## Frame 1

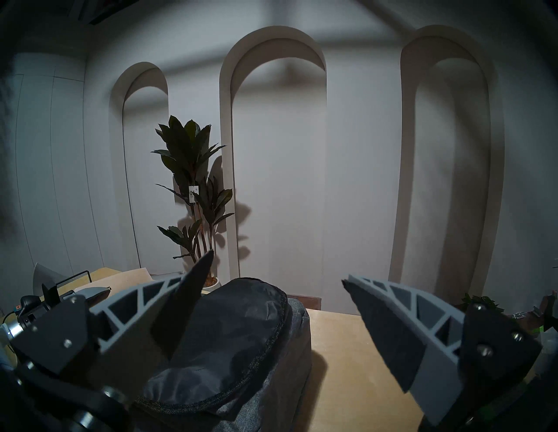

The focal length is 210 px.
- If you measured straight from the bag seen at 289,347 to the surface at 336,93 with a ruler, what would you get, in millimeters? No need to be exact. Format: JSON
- {"answer_mm": 1512}
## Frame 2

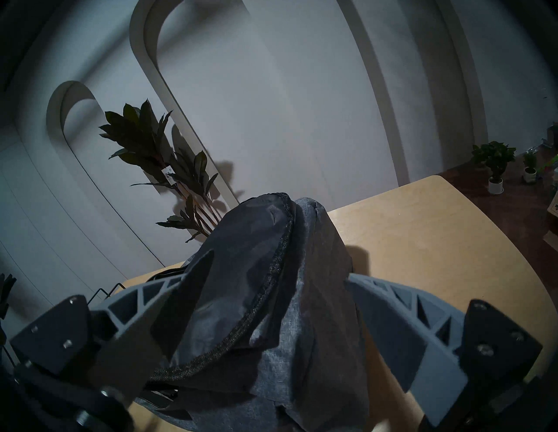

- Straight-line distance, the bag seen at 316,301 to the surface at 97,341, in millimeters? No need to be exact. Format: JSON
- {"answer_mm": 166}
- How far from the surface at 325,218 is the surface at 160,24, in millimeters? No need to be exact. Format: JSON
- {"answer_mm": 1905}
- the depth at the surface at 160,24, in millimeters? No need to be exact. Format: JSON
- {"answer_mm": 1232}
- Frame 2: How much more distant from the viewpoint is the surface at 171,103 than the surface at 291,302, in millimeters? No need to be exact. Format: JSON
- {"answer_mm": 1284}
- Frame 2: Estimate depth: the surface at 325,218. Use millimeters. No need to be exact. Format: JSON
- {"answer_mm": 309}
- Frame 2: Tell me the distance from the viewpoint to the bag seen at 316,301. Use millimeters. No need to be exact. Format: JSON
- {"answer_mm": 187}
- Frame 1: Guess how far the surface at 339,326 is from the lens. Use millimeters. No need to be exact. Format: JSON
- {"answer_mm": 519}
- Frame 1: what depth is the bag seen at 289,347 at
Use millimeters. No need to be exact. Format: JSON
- {"answer_mm": 285}
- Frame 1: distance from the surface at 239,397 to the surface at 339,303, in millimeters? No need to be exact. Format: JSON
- {"answer_mm": 1681}
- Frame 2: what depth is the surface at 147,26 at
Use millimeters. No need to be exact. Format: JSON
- {"answer_mm": 1235}
